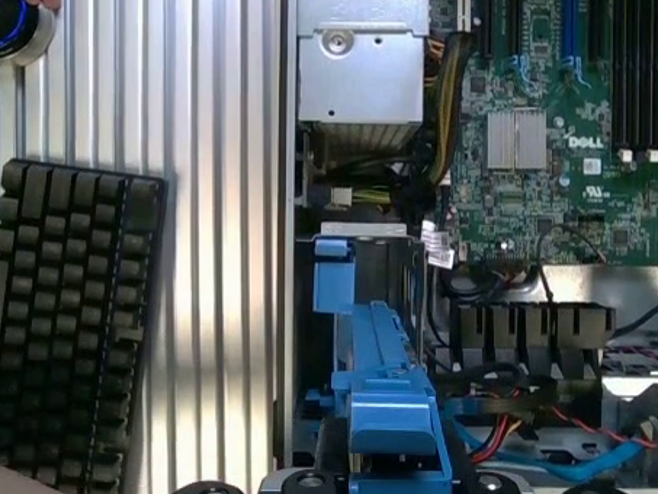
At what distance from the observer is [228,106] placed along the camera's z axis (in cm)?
44.7

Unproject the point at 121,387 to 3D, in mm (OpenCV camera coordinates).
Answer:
(-152, 103, 427)

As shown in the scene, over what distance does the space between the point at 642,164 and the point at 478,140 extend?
0.408ft

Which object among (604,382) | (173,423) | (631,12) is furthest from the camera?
(173,423)

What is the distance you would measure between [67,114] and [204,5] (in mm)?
138

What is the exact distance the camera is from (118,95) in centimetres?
44.9

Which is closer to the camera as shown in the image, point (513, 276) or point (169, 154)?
point (513, 276)

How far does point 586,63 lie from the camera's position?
41.0cm

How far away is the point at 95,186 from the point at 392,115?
249 millimetres

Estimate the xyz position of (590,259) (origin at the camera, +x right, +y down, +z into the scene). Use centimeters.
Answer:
(19.5, 0.9, 42.0)

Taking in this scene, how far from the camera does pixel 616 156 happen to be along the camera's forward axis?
415 millimetres

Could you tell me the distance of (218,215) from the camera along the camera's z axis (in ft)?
1.489

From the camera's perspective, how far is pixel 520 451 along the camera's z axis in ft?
1.116

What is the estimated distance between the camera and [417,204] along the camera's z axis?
14.87 inches

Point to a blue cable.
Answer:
(574, 471)

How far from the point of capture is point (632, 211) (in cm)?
41.8

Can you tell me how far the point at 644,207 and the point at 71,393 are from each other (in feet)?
1.468

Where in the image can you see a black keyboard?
(66, 326)
